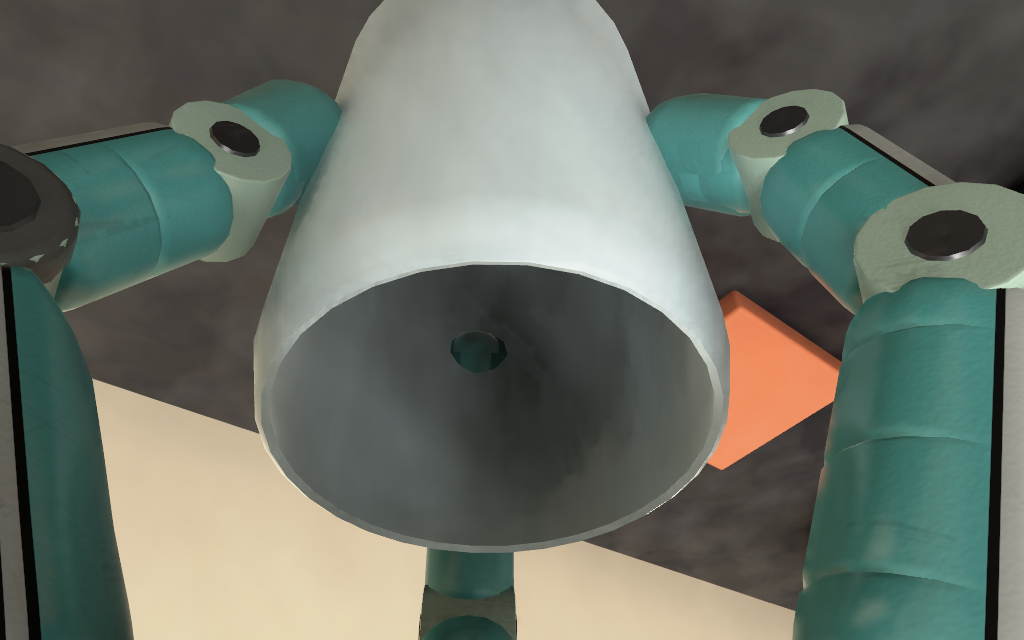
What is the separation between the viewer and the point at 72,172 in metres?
0.08

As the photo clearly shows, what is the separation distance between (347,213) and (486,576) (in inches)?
3.17

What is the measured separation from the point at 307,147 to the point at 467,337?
5.9 cm

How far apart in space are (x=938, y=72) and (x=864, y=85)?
0.03 metres

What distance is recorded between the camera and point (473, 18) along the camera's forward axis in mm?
119

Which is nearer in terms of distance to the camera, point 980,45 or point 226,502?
point 980,45

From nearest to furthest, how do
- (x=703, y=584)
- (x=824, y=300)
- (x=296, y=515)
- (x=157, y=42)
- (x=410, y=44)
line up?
(x=410, y=44) → (x=157, y=42) → (x=824, y=300) → (x=296, y=515) → (x=703, y=584)

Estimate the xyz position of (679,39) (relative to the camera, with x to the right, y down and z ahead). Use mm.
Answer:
(71, -119, 299)

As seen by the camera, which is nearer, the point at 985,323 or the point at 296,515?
the point at 985,323

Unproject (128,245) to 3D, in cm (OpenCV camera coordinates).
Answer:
(-4.3, -0.8, 7.9)

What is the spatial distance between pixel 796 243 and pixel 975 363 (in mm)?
34

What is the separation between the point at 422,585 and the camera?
29.61 inches

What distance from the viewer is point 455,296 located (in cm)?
16.5

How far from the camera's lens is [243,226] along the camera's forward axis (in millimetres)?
98

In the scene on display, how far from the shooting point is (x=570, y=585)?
86.6 centimetres

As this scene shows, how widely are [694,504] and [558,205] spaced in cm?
51.1

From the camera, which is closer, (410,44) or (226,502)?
(410,44)

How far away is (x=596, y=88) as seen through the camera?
10.9 cm

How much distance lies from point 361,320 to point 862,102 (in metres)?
0.28

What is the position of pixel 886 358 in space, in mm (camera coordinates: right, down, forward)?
(35, 4, 67)

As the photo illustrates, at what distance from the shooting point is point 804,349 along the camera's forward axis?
407mm

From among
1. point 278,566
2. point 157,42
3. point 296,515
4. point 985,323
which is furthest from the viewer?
point 296,515

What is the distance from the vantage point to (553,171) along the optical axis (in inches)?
3.35
